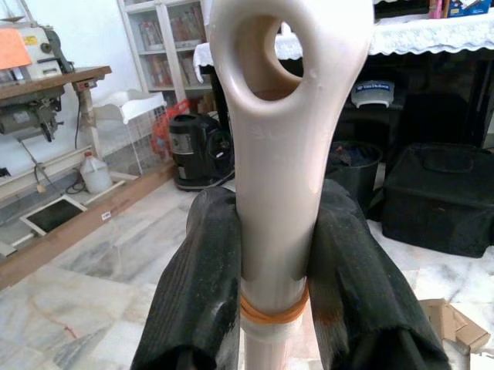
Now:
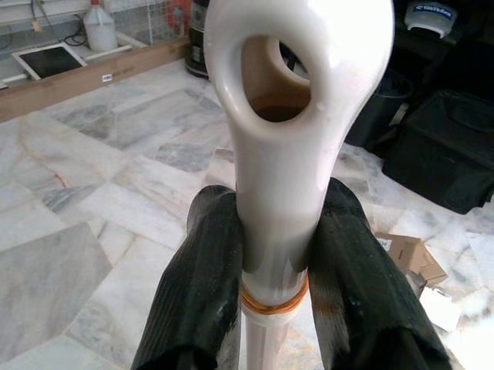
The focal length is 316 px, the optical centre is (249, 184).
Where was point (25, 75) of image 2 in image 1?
[32, 234]
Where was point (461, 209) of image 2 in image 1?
[475, 252]
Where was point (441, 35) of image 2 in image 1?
[387, 105]
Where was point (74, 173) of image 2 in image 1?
[84, 319]
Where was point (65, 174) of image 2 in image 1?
[74, 324]
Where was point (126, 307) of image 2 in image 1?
out of view
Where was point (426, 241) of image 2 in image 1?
[452, 298]
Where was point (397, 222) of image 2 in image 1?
[415, 285]
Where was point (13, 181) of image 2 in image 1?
[24, 346]
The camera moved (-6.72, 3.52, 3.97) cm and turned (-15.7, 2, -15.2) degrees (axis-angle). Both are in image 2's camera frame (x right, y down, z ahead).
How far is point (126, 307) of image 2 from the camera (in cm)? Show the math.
Match in image 1: out of view, so can't triangulate
Depth by eye ≈ 78.8 cm
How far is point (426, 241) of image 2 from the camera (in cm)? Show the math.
Match in image 1: (452, 298)
Lens distortion: small
Without the rotation = (452, 298) rotated by (15.7, -2, 15.2) degrees = (400, 249)
Parallax in x = 400 - 426 = -26 px
Pixels from centre = 400 - 249 = 151 px
Depth = (focal length · move right - pixels from centre · move ahead) / parallax = (316 · (-6.72) - 151 · 3.97) / (-26) = (-2123.52 - 599.47) / (-26) = -2722.99 / (-26) = 104.7 cm
